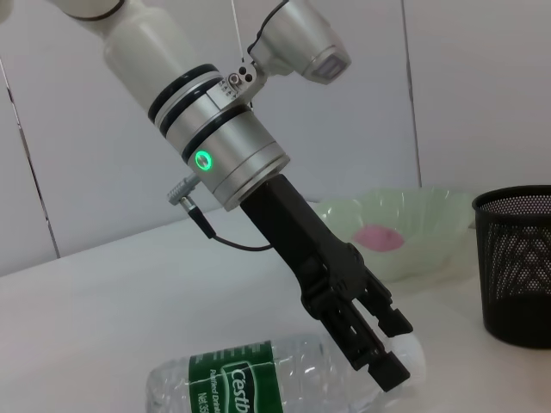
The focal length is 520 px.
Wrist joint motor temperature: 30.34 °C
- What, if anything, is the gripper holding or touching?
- Its fingers are at the capped end of a clear plastic bottle.
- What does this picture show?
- A robot arm with a black two-fingered gripper reaches down to a clear plastic bottle lying on a white table, with a pale green bowl and a black mesh container behind it.
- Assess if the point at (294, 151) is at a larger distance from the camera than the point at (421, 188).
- yes
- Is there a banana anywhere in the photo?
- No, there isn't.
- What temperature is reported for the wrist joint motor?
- The wrist joint motor is reported at 30.34 °C.
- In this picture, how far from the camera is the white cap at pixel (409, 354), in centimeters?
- 35.3 cm
